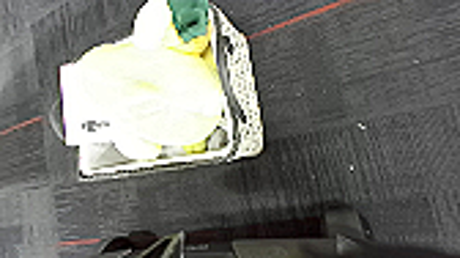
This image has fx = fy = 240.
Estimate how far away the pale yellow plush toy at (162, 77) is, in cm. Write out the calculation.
Actual size ≈ 20.4 cm
Endpoints: (87, 91), (214, 69)
Size in pixels = √((214 − 87)² + (91 − 69)²) = 129 px
Depth = focal length × actual size ÷ size in pixels = 240 × 20.4 ÷ 129 = 38.0 cm
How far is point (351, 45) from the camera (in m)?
0.487
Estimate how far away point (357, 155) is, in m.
0.478
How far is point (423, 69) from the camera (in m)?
0.439
